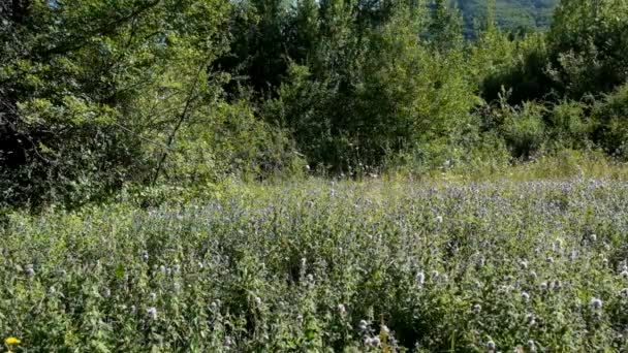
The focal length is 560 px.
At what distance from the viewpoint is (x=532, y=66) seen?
2122 centimetres

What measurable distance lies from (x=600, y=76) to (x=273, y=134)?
11223mm

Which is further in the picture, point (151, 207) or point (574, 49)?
point (574, 49)

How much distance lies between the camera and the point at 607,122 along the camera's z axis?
13.0 m

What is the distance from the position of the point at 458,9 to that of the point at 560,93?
2060cm

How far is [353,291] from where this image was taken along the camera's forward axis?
125 inches

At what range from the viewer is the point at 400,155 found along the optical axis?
10.4m

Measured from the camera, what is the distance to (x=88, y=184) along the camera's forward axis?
6812 millimetres

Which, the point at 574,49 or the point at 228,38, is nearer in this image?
the point at 228,38

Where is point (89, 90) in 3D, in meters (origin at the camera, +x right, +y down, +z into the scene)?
(-2.98, -1.14, 7.39)

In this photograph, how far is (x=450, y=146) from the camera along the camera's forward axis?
12188 mm

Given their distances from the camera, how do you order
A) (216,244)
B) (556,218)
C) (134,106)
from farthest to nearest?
(134,106) > (556,218) > (216,244)

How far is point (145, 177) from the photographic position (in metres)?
7.57

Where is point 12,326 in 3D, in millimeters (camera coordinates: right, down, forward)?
(-1438, 718, 2666)

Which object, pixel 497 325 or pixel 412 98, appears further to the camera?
pixel 412 98

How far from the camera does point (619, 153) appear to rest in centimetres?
1022

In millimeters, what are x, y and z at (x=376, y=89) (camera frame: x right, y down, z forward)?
(1559, -2177, 13922)

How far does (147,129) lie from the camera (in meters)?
7.68

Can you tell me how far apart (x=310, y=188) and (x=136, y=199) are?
2131mm

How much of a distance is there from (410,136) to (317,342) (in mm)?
11047

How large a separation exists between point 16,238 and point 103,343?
2.23 m

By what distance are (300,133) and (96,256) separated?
1135 cm

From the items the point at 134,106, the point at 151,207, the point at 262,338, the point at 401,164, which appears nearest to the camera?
the point at 262,338
